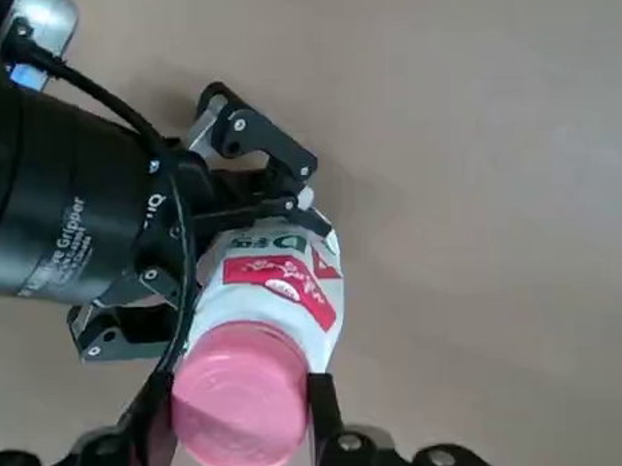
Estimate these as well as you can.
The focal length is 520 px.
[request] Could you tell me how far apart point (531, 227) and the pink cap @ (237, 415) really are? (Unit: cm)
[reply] 25.9
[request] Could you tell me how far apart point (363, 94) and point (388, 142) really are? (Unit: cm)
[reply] 3.4
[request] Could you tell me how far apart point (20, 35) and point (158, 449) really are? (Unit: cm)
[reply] 17.2
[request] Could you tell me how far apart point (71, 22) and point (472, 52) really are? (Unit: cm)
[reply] 22.5
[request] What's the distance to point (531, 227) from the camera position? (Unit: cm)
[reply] 33.7
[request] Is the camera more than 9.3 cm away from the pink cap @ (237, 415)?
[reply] yep
